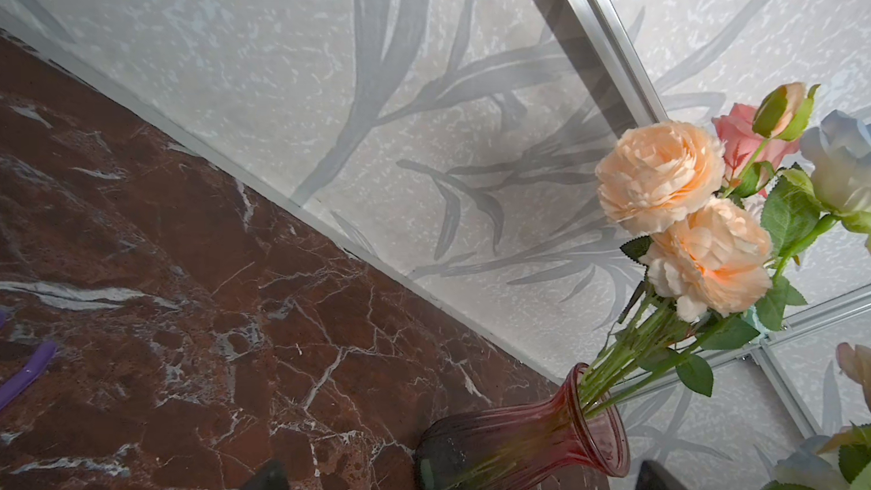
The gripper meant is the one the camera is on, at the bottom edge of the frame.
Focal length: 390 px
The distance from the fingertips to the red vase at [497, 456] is 34 cm.
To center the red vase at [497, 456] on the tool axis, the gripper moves 4 cm right and 26 cm down.
